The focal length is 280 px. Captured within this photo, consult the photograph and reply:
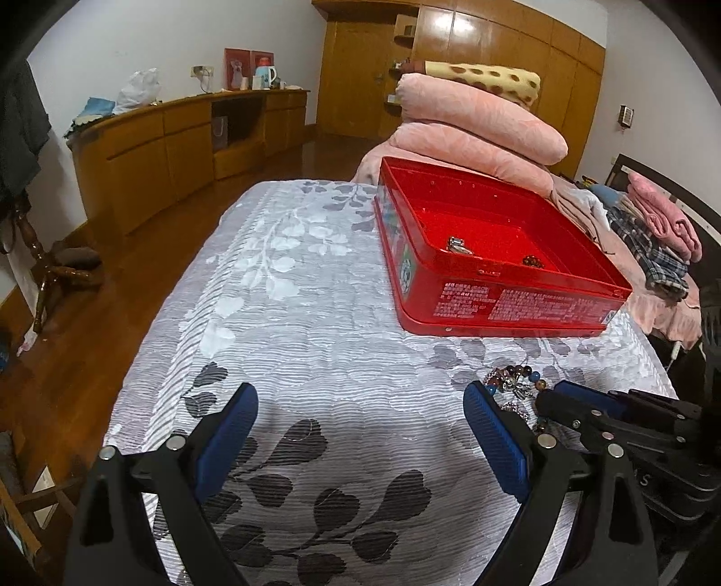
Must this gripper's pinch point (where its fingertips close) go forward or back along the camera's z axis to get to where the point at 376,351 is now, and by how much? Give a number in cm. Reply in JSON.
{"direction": "forward", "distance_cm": 4.5}

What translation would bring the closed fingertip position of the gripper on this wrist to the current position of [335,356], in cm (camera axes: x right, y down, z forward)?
(-1.6, -0.5, 3.8)

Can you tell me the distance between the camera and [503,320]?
18.3 centimetres

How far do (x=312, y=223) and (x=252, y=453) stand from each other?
234mm

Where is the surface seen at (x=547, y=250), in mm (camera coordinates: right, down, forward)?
(264, -80, 322)

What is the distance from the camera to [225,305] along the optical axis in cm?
18.4

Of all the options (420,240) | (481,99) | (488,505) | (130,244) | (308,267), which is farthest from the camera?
(130,244)

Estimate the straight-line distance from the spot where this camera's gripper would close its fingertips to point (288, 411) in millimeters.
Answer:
44

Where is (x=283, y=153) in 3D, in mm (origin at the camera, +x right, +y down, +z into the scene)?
(-705, -1409, 2189)

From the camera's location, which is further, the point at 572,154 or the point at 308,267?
the point at 572,154

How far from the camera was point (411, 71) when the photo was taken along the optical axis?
2.326 ft

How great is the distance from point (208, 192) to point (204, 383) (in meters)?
1.773

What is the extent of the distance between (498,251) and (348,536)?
0.323 metres

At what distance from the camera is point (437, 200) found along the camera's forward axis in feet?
1.136

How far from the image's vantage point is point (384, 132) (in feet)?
10.251

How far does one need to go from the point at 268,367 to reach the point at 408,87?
967 mm

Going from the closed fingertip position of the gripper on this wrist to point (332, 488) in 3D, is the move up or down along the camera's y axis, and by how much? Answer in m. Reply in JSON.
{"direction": "down", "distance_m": 0.051}

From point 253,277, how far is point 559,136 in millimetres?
1090

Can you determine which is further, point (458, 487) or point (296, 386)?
point (296, 386)

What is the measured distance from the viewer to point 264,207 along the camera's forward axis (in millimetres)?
303

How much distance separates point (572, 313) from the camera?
0.185 m

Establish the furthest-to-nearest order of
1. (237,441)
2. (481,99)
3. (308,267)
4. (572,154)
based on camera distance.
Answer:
1. (572,154)
2. (481,99)
3. (308,267)
4. (237,441)

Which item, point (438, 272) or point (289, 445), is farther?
point (438, 272)

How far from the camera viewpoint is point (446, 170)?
1.033 feet

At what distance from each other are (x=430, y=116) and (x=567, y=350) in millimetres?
895

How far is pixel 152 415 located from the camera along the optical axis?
0.378 feet

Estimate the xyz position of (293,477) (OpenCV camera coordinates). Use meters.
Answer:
(-0.032, 0.081, 0.111)
